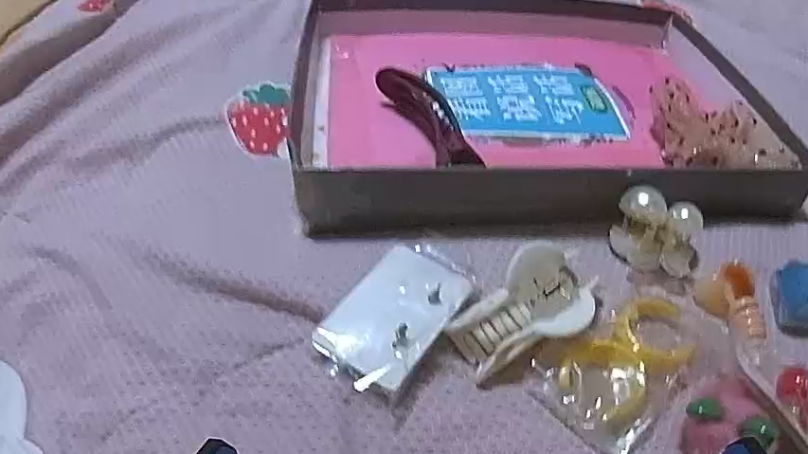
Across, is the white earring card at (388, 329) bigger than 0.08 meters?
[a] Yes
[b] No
[b] No
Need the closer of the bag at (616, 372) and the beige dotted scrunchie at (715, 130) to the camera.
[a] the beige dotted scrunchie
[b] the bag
[b] the bag
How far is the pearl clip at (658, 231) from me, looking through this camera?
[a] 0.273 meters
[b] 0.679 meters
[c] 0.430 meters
[a] 0.273 meters
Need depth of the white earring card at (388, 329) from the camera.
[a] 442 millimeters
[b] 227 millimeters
[b] 227 millimeters
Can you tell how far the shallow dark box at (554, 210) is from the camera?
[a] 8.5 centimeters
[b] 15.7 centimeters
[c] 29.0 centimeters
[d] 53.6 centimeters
[c] 29.0 centimeters
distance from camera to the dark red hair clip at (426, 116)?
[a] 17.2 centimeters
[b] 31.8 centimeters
[b] 31.8 centimeters
